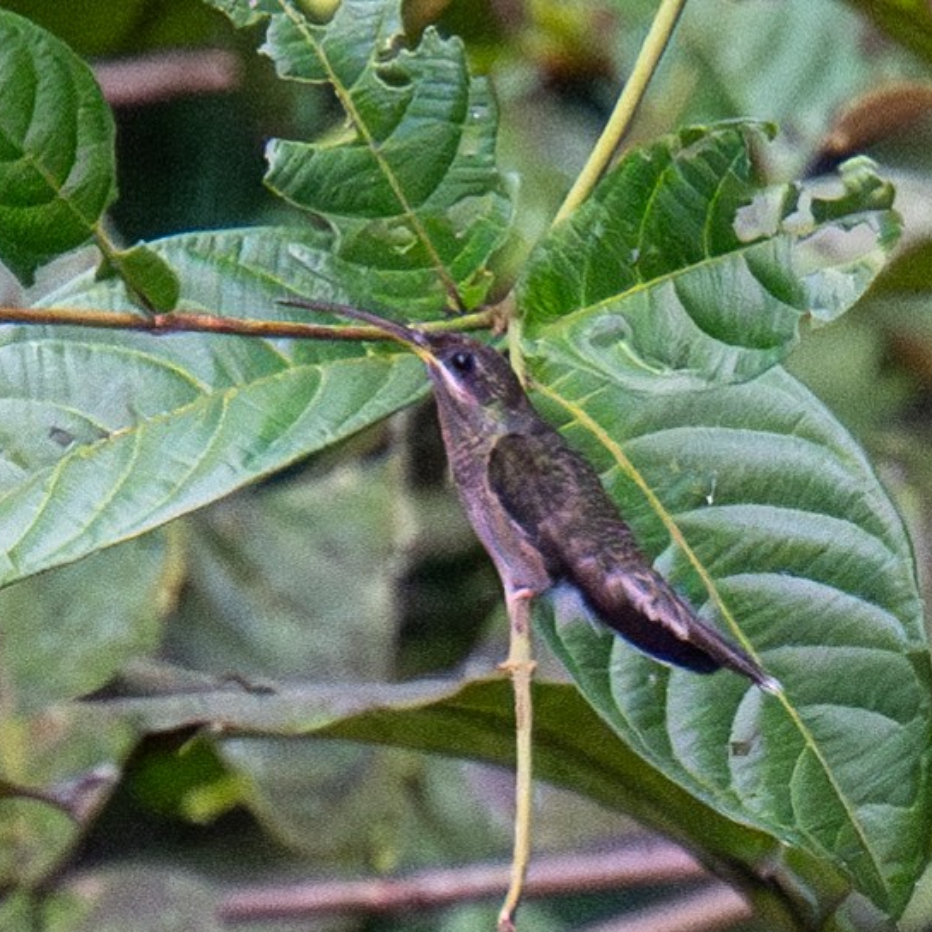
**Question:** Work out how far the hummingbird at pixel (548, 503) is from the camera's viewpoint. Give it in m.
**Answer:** 0.495 metres.

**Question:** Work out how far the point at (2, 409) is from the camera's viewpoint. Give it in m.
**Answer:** 0.508 metres.

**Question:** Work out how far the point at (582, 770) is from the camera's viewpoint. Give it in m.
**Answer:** 0.598 metres.

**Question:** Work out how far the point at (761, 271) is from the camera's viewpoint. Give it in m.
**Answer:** 0.506 metres.

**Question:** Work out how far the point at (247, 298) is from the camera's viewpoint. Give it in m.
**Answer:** 0.524 metres.

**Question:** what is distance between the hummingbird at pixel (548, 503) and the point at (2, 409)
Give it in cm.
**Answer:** 10.6 centimetres.

